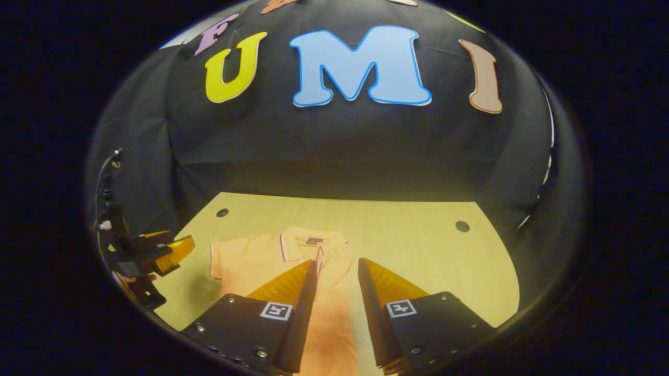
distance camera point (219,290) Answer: It's roughly 281mm from the lens.
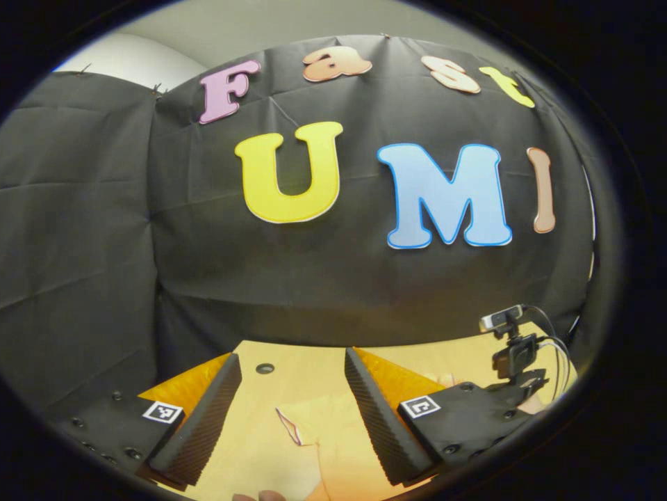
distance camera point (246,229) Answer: It's roughly 684mm from the lens.
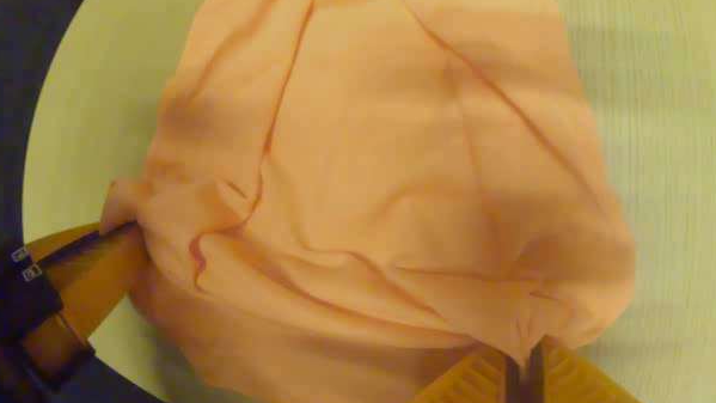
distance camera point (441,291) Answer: It's roughly 156mm from the lens.
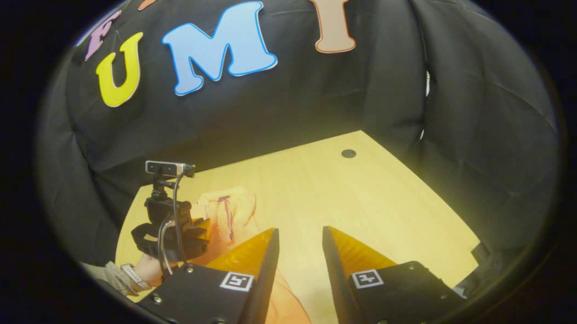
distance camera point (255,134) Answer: It's roughly 694mm from the lens.
